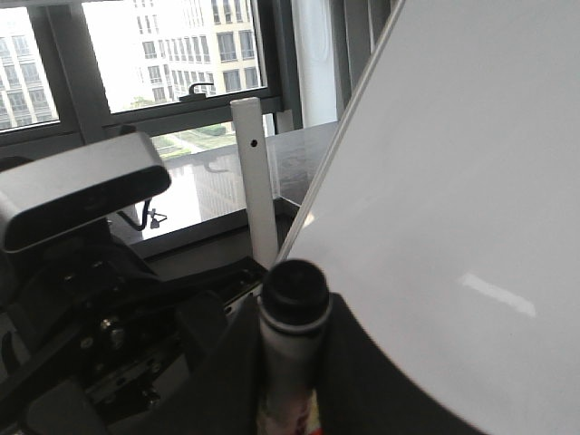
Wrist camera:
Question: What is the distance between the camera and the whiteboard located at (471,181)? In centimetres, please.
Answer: 42.9 cm

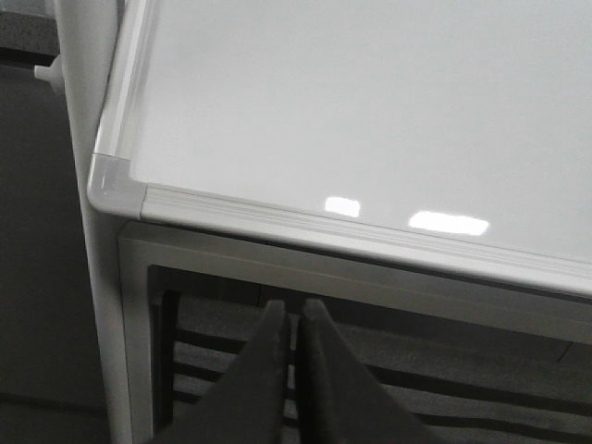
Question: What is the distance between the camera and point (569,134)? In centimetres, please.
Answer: 23.9 cm

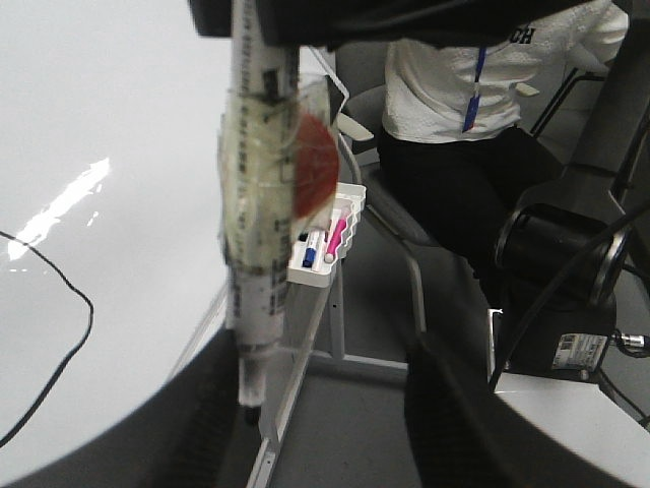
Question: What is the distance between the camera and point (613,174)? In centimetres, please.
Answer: 43.1 cm

